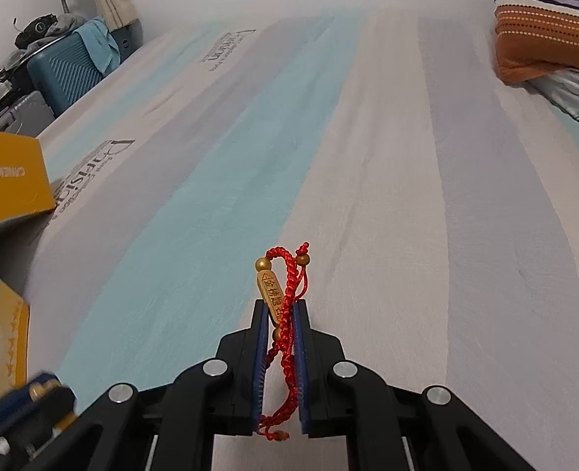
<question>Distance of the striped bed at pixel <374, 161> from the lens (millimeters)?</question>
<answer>330 millimeters.</answer>
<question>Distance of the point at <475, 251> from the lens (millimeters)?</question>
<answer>227 millimeters.</answer>
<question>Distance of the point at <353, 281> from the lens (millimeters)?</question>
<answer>226 millimeters.</answer>
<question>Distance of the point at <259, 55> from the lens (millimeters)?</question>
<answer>650 millimeters.</answer>
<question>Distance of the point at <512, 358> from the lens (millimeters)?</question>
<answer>161 millimeters.</answer>
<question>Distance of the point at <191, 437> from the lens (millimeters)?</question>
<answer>53 millimeters.</answer>
